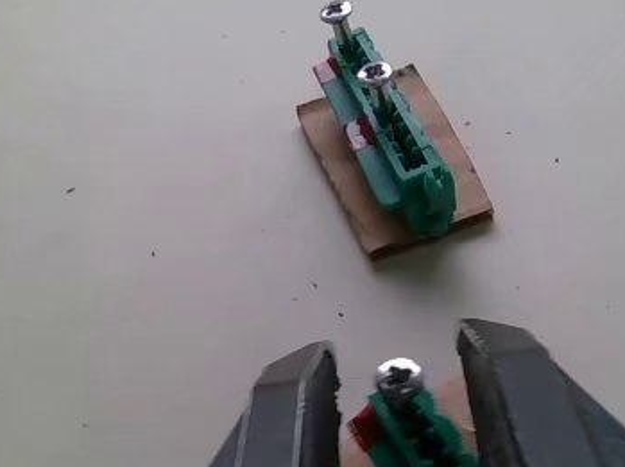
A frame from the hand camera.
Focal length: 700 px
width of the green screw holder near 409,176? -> 1.3 cm
